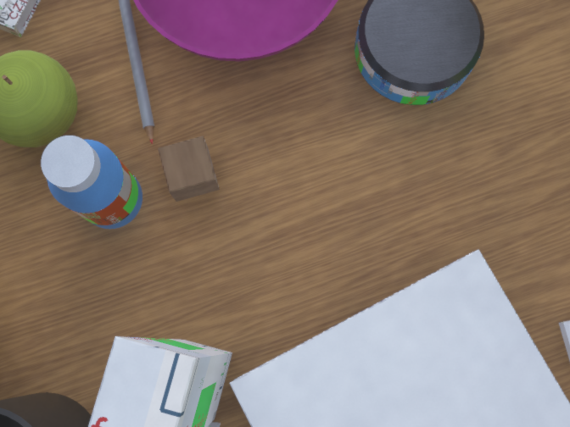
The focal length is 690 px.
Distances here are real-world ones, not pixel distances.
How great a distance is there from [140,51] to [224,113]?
3.09 inches

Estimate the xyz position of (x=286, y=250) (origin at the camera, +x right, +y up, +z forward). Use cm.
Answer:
(0.1, -2.5, 47.4)

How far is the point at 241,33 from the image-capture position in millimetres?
498

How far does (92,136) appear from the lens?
0.489 meters

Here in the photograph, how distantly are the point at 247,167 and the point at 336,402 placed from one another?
0.173 m

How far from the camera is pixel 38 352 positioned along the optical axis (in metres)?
0.461

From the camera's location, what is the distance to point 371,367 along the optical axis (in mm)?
410

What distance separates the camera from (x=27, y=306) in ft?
1.531

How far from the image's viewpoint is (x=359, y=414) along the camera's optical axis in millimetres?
405

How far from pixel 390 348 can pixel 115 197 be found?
18.9cm

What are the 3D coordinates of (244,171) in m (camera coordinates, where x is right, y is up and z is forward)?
(-0.028, 0.029, 0.484)

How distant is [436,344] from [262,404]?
4.29 inches

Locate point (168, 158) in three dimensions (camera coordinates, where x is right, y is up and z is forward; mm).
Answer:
(-77, 37, 454)

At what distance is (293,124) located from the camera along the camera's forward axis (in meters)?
0.491

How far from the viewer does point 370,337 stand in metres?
0.413

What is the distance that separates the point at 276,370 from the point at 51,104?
0.724ft

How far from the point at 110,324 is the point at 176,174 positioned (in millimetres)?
111

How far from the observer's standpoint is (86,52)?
50.1 cm
